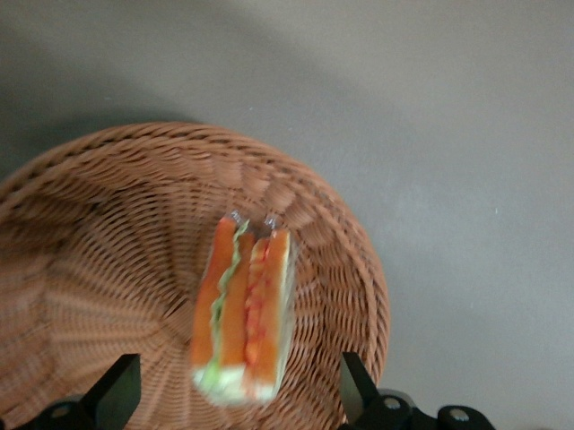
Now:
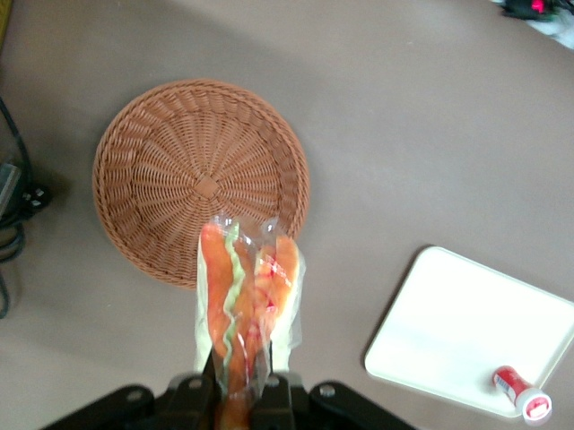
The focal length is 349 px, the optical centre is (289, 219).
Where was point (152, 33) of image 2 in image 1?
[121, 19]
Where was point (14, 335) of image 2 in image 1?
out of view
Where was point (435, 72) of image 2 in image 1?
out of view
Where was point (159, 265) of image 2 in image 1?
out of view
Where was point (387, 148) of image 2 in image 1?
[512, 275]
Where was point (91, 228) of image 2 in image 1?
out of view
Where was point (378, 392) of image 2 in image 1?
out of view
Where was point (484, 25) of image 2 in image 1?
out of view
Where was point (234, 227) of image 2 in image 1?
moved
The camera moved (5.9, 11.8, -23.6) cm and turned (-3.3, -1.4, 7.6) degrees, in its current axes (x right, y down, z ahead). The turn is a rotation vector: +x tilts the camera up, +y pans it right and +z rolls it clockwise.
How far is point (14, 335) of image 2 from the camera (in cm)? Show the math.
Same point in image 1: out of view, so can't triangulate
Depth ≈ 54.1 cm
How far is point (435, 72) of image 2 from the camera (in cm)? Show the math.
Same point in image 1: out of view, so can't triangulate
Depth ≈ 52.7 cm
